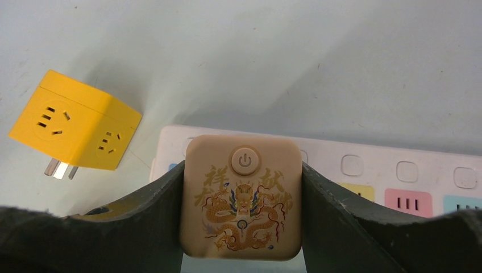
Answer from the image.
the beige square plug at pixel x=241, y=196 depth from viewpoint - 11.0 centimeters
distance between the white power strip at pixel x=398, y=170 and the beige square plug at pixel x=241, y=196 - 14.2 centimeters
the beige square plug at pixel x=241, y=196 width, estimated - 5.4 centimeters
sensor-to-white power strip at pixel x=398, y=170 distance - 18.6 centimeters
